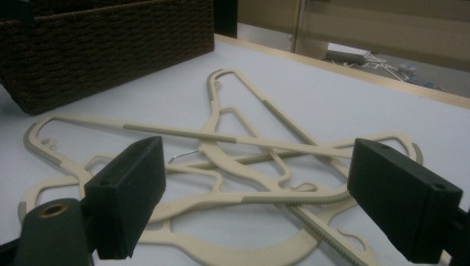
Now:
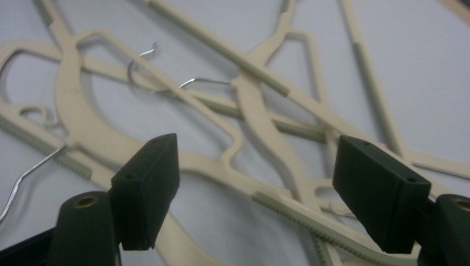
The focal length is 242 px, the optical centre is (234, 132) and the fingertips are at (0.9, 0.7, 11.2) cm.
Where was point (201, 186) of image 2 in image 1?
[209, 214]
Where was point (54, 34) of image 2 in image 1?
[66, 169]
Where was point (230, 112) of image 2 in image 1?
[206, 166]
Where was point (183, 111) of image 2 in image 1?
[176, 179]
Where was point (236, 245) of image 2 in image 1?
[246, 236]
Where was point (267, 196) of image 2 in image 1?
[251, 196]
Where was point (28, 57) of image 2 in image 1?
[51, 190]
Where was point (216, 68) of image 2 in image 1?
[186, 146]
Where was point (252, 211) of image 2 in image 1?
[246, 215]
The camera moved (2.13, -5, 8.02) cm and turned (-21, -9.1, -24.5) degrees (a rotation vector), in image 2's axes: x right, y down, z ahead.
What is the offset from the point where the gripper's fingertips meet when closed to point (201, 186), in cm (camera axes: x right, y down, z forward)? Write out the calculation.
In image 1: (209, 214)
Lens distortion: small
Without the rotation = (209, 214) rotated by (21, 9.1, 24.5) degrees = (235, 116)
Shift in y = 116 - 186 = -70 px
Pixels from centre = 116 - 132 = -16 px
Depth = (focal length * move down - pixels from centre * move ahead) / shift = (242 * (-5) - (-16) * 8.02) / (-70) = (-1210 - (-128.32)) / (-70) = -1081.68 / (-70) = 15.5 cm
Right of the camera = (x - centre x) * depth / focal length = (201 - 234) * 15.5 / 242 = -2.1 cm
Down from the camera = (y - centre y) * depth / focal length = (186 - 132) * 15.5 / 242 = 3.5 cm
Offset = (right, down, depth) - fingertips = (-2.1, 3.5, 15.5) - (0.9, 0.7, 11.2) = (-3.0, 2.8, 4.3) cm
If I closed now, would that point be between the fingertips? no
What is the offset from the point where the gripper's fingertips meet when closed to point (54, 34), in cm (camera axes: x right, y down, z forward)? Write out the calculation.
In image 1: (66, 169)
Lens distortion: small
Without the rotation = (66, 169) rotated by (21, 9.1, 24.5) degrees = (127, 19)
Shift in x = 127 - 54 = 73 px
Pixels from centre = 127 - 234 = -107 px
Depth = (focal length * move right - pixels from centre * move ahead) / shift = (242 * 2.13 - (-107) * 8.02) / 73 = (515.46 - (-858.14)) / 73 = 1373.6 / 73 = 18.8 cm
Right of the camera = (x - centre x) * depth / focal length = (54 - 234) * 18.8 / 242 = -14.0 cm
Down from the camera = (y - centre y) * depth / focal length = (34 - 132) * 18.8 / 242 = -7.6 cm
Offset = (right, down, depth) - fingertips = (-14.0, -7.6, 18.8) - (0.9, 0.7, 11.2) = (-14.9, -8.3, 7.6) cm
If I closed now, would that point be between the fingertips? no
